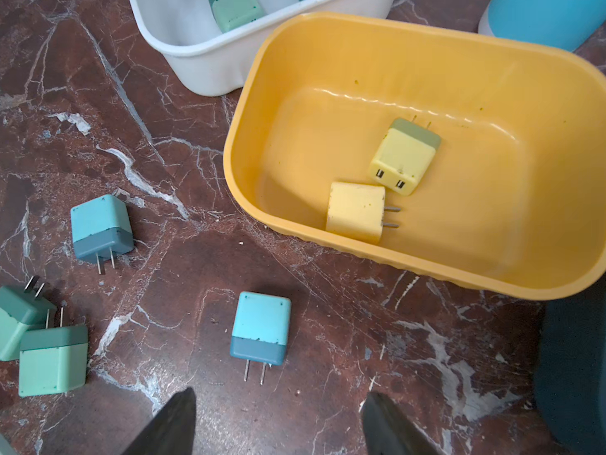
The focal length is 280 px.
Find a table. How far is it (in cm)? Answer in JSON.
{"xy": [18, 123], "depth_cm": 30.0}
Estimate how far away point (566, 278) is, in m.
0.164
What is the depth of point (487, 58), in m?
0.201
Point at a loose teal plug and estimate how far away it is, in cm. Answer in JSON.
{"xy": [260, 328], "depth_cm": 20.6}
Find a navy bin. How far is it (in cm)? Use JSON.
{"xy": [577, 361], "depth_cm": 16.3}
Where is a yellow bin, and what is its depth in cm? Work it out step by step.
Pixel: (577, 167)
Edges: (406, 269), (453, 31)
Span in pixels = √((453 - 406)² + (269 - 31)²) = 243 px
Actual span ≈ 16.5 cm
Depth = focal length × actual span / span in pixels = 280 × 16.5 / 243 = 19.0 cm
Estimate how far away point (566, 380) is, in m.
0.169
